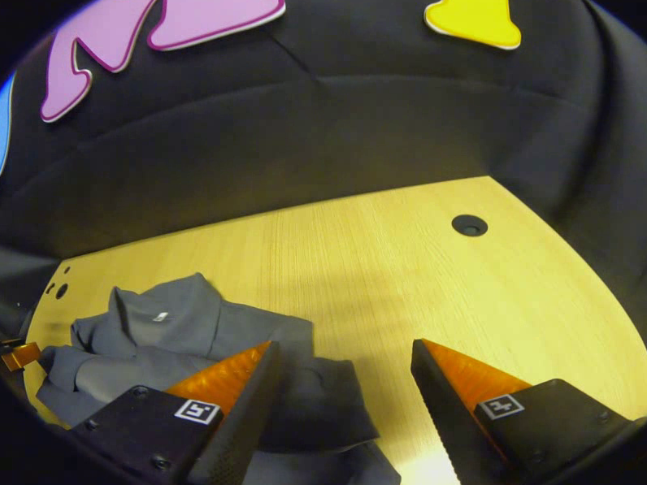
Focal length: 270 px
<question>What distance is the table at <467, 304> from the camera at?</question>
<answer>Roughly 246 mm.</answer>
<question>What's the distance to the small pale label at <161, 315> from the camera position?</question>
<answer>291 mm from the camera.</answer>
